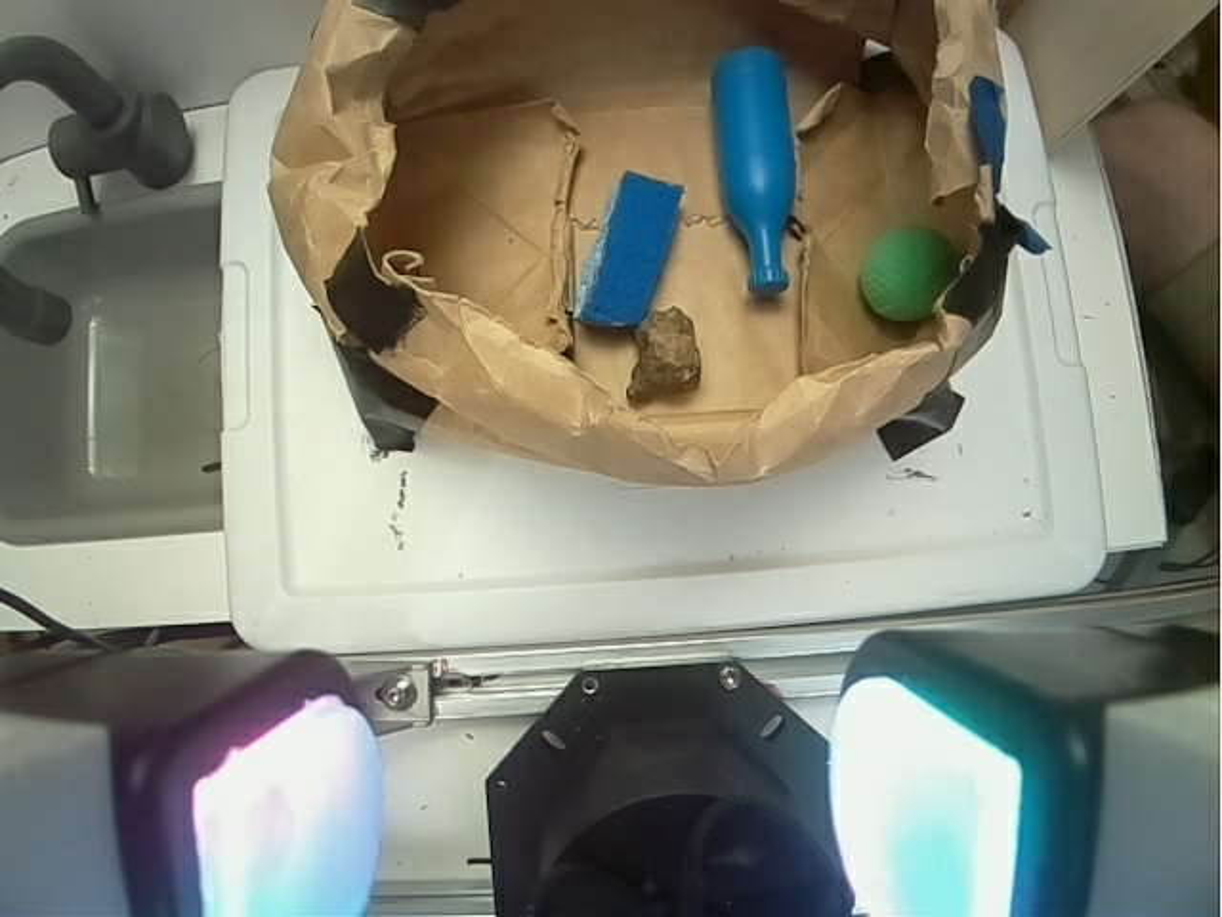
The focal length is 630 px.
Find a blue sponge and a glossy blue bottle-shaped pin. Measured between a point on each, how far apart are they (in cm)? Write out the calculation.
Blue sponge: at (629, 247), depth ≈ 26.6 cm
Glossy blue bottle-shaped pin: at (755, 153), depth ≈ 26.5 cm
Offset across the image ≈ 6.8 cm
Depth offset = 26.6 - 26.5 = 0.1 cm
Total distance = sqrt(offset across the image^2 + depth offset^2) = sqrt(6.8^2 + 0.1^2) = 6.8 cm
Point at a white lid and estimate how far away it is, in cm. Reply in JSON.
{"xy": [667, 554], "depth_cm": 28.3}
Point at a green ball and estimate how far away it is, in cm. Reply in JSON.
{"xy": [909, 272], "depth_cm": 26.2}
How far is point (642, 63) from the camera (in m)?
0.296
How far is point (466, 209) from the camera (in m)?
0.296
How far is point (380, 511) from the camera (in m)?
0.289
